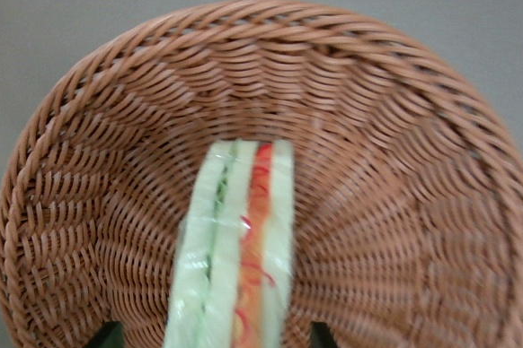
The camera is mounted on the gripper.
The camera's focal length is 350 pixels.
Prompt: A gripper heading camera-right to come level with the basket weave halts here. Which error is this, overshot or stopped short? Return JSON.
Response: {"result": "stopped short"}

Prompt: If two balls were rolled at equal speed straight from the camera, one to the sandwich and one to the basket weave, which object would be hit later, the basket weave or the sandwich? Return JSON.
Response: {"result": "the basket weave"}

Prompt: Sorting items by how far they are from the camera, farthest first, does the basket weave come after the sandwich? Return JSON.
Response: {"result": "no"}

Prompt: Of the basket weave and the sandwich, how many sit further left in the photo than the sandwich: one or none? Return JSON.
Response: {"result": "none"}

